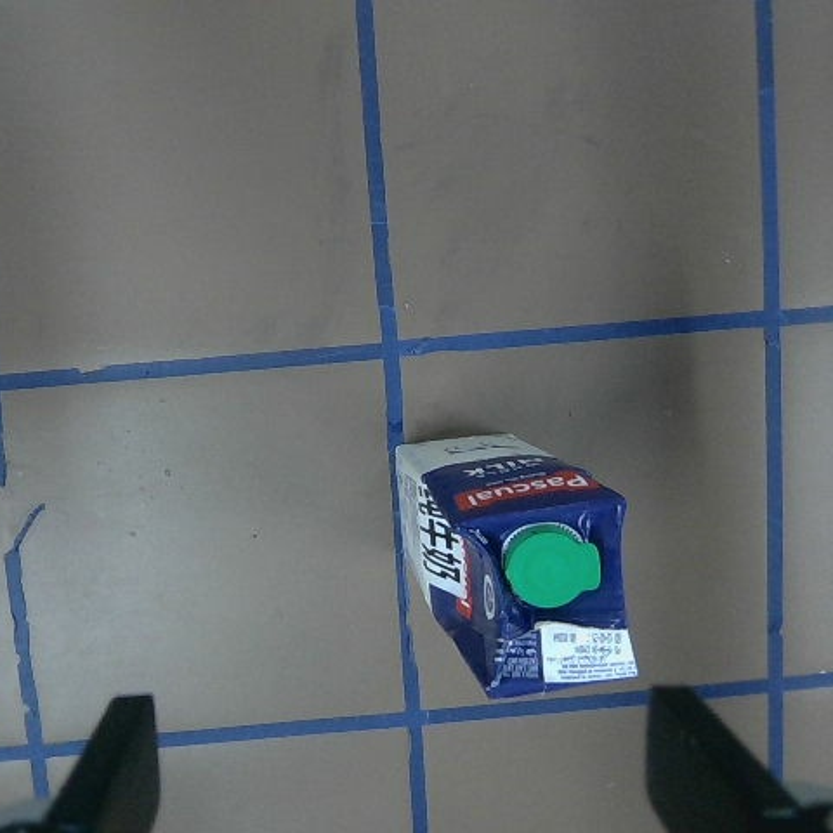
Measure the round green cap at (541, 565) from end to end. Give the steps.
Actual size ≈ 3.7 cm
Edges: (504, 565), (599, 565)
Size in the image = 599 - 504 = 95 px
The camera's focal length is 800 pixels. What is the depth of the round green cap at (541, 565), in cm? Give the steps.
Distance = focal length · actual size / size in the image = 800 · 3.7 / 95 = 31.2 cm
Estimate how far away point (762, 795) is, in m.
0.11
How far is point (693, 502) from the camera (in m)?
0.51
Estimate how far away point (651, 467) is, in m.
0.51
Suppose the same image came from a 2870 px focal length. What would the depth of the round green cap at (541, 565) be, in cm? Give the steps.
Distance = focal length · actual size / size in the image = 2870 · 3.7 / 95 = 111.8 cm
